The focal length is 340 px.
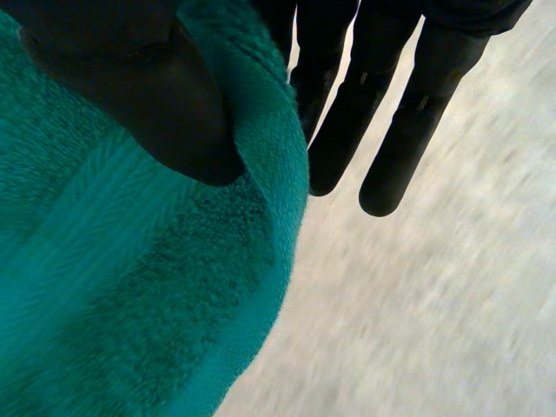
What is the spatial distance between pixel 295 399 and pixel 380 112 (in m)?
0.506

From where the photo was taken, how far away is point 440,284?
1.932 feet

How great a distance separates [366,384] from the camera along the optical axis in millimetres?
563

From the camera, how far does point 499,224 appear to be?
0.608m

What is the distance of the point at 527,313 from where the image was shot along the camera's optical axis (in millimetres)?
599

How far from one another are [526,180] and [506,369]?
1.108 ft

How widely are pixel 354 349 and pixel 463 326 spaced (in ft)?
0.646

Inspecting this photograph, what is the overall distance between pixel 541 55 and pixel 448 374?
2.012 feet

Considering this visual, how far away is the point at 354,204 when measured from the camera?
0.586m

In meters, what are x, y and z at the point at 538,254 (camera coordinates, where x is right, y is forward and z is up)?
(0.474, 0.610, -0.089)

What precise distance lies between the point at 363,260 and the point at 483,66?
0.425m

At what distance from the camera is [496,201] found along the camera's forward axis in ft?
2.003

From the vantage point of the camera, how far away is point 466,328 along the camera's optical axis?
0.587 meters

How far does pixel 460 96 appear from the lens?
620mm

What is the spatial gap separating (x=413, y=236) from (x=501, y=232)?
16.7 cm

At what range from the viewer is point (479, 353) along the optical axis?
1.922 feet

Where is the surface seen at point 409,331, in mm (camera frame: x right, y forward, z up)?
(228, 577, -213)

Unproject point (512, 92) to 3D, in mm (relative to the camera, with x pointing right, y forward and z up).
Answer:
(441, 631, 211)
